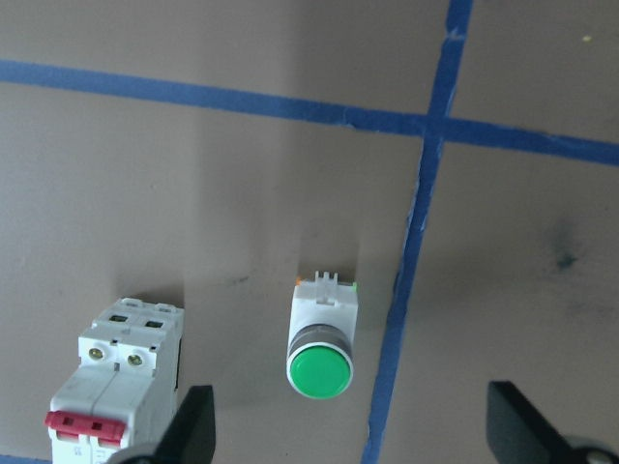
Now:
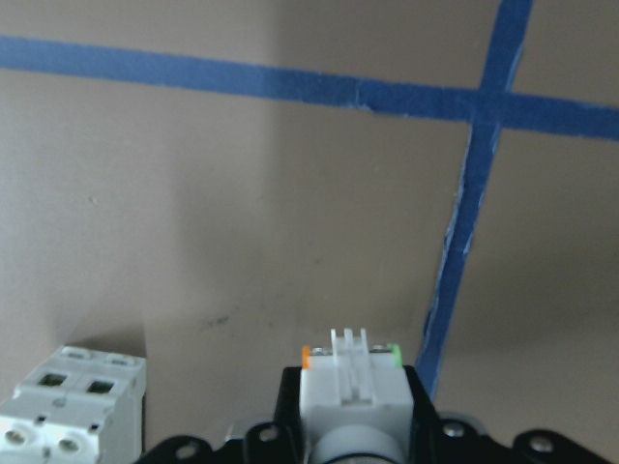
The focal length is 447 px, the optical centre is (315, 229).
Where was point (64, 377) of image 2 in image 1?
[125, 317]
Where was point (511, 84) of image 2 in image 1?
[449, 111]
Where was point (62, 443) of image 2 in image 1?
[129, 358]
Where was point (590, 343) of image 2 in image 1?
[514, 301]
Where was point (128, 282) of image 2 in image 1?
[174, 249]
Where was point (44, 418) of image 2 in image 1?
[116, 340]
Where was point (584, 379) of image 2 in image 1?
[512, 329]
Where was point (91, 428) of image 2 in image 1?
[151, 348]
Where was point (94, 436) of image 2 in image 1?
[153, 353]
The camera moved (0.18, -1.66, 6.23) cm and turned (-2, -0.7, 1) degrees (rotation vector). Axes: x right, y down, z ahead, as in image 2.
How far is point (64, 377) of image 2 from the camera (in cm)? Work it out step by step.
Match in image 1: (125, 317)
Lens distortion: small
Corrected for the turn = (125, 317) rotated by (2, 0.7, -1) degrees = (134, 304)
Parallax in y = 304 - 377 = -73 px
Pixels from centre = 304 - 229 = 75 px
Depth = (focal length * move down - pixels from centre * move ahead) / parallax = (447 * (-1.66) - 75 * 6.23) / (-73) = (-742.02 - 467.25) / (-73) = -1209.27 / (-73) = 16.6 cm
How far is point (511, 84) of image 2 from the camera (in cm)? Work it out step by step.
Match in image 1: (449, 111)
Lens distortion: small
Corrected for the turn = (449, 111) rotated by (2, 0.7, -1) degrees = (454, 91)
Parallax in x = 454 - 511 = -57 px
Pixels from centre = 454 - 315 = 139 px
Depth = (focal length * move right - pixels from centre * move ahead) / parallax = (447 * 0.18 - 139 * 6.23) / (-57) = (80.46 - 865.97) / (-57) = -785.51 / (-57) = 13.8 cm
